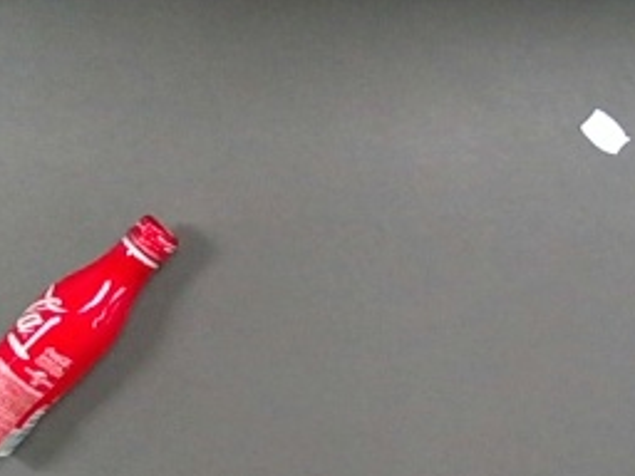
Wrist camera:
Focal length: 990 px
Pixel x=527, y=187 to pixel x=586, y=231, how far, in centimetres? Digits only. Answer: 4.5
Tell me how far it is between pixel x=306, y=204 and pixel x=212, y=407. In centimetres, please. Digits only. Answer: 13.6
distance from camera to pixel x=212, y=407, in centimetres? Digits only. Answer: 59.6
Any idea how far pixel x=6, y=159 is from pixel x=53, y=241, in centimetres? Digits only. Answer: 5.4
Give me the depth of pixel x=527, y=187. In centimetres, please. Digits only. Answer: 58.4
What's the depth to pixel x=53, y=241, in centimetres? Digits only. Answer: 59.7
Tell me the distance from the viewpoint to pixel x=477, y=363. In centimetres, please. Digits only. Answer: 58.8
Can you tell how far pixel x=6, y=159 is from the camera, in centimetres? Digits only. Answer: 59.7
